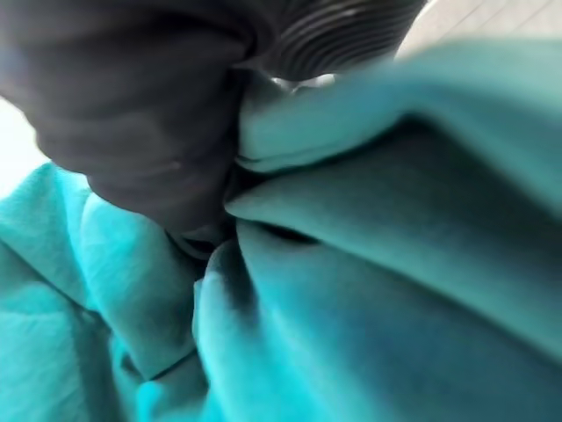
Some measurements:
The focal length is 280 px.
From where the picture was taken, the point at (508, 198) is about 6.5cm away.
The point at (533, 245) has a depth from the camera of 6.2cm.
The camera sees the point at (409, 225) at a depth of 7.4cm.
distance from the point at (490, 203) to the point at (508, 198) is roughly 0.4cm
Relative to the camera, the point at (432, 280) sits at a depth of 7.1cm.
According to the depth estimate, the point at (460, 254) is 6.8cm from the camera.
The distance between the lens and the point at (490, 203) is 6.8cm.
